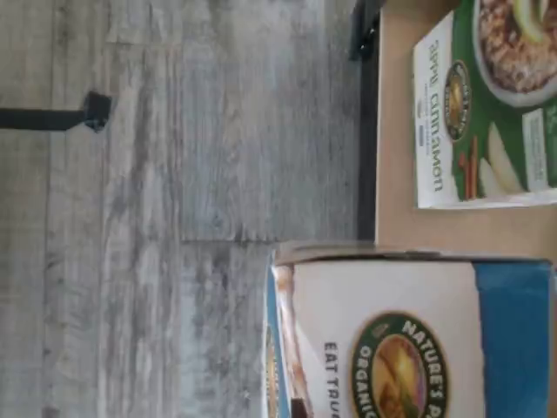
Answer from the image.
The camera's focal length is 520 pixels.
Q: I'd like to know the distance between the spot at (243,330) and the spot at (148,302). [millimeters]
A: approximately 88 millimeters
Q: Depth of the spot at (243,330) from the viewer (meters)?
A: approximately 0.473 meters
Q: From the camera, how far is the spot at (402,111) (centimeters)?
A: approximately 41.1 centimeters
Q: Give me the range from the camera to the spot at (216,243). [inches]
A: approximately 18.7 inches
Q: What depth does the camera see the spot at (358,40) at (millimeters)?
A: approximately 468 millimeters
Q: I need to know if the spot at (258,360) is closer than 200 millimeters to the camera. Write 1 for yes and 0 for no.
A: 0
